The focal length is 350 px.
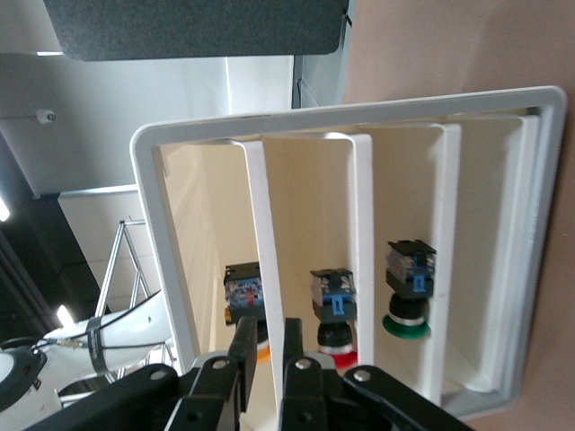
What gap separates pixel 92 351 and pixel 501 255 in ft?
1.95

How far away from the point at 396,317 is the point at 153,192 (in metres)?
0.21

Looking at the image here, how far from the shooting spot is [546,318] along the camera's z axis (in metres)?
0.28

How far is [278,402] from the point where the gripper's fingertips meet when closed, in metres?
0.13

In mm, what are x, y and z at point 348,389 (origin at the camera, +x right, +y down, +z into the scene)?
(18, 54, 109)

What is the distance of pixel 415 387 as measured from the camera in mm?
321

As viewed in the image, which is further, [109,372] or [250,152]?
[109,372]

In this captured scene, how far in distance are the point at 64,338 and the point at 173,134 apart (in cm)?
52.8

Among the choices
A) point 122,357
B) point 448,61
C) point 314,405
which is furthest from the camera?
point 122,357

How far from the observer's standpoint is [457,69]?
0.36 m

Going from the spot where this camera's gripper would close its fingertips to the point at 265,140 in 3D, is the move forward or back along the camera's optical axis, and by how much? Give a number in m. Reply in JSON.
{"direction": "forward", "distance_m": 0.050}

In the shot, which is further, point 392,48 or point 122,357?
point 122,357

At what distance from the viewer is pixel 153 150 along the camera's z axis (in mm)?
199

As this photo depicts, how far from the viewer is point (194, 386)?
0.348 ft

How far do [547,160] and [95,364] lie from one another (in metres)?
0.65

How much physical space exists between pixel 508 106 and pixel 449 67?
162 millimetres

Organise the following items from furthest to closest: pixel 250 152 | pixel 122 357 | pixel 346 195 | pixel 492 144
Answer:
pixel 122 357 → pixel 492 144 → pixel 346 195 → pixel 250 152

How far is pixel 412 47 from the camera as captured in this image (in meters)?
0.43

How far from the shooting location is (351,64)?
626 millimetres

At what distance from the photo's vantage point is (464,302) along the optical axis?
33.7cm

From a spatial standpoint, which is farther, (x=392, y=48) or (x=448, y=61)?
(x=392, y=48)

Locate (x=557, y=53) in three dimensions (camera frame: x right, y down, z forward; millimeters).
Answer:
(194, -121, 252)

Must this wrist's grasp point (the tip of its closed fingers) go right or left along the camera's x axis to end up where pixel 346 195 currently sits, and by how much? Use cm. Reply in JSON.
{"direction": "right", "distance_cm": 5.1}

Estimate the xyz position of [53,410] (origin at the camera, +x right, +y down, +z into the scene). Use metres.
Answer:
(-0.372, 0.301, 0.542)

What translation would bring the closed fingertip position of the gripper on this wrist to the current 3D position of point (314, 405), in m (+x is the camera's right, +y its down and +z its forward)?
(0.017, -0.014, -0.074)

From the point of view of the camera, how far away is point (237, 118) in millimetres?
200

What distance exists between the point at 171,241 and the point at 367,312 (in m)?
0.15
